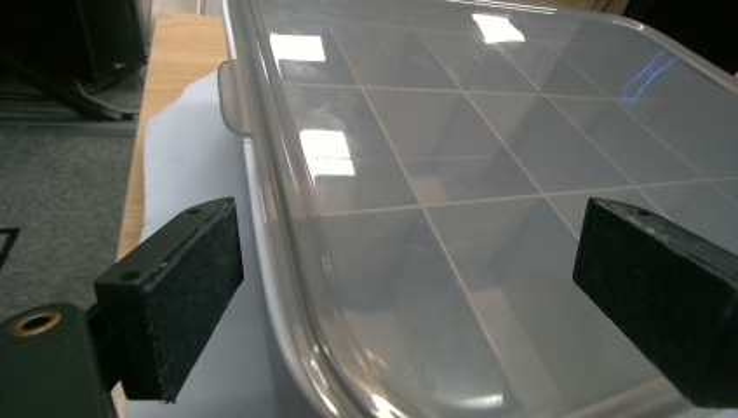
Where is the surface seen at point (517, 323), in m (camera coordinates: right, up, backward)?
(0.049, -0.038, -0.125)

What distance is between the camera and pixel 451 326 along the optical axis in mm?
119

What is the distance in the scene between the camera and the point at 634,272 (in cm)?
8.0

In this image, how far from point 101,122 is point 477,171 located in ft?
4.18

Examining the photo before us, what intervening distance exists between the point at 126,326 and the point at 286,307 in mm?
32

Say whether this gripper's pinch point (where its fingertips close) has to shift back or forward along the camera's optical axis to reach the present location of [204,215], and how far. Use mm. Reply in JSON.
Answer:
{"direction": "back", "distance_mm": 26}

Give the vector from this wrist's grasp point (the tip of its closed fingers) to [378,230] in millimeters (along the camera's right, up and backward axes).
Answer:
(-7, -5, -16)

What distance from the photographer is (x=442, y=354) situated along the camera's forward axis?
11.2 centimetres

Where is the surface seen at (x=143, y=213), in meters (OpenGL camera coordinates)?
(-0.121, -0.002, -0.202)

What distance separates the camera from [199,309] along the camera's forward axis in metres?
0.08

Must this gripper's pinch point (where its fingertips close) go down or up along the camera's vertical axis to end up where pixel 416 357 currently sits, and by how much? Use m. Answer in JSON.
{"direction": "down", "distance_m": 0.041}

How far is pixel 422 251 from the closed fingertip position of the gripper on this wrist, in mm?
26

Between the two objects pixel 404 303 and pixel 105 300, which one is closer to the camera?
pixel 105 300

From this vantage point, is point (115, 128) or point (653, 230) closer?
point (653, 230)

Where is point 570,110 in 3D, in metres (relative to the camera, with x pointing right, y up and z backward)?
(0.124, 0.061, -0.231)

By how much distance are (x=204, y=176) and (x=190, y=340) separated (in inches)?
5.80

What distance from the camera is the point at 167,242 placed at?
0.241 ft

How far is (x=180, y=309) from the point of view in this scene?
0.07 metres

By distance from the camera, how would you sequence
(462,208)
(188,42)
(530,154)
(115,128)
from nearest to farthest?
(462,208), (530,154), (188,42), (115,128)

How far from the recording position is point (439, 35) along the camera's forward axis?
0.27 m

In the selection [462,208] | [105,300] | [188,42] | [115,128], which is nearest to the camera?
[105,300]

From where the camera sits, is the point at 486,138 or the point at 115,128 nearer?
the point at 486,138

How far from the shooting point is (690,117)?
0.26 meters

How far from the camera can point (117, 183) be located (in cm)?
98.5

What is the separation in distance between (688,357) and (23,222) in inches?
45.72

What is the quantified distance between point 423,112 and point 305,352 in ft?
0.49

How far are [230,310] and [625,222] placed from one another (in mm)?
144
